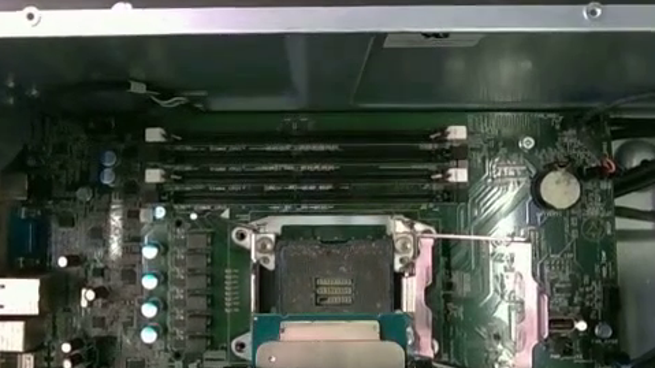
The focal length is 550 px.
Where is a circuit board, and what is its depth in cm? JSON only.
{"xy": [178, 225], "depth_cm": 27.8}
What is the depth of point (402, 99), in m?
0.261
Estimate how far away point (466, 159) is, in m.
0.278
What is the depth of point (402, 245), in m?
0.269
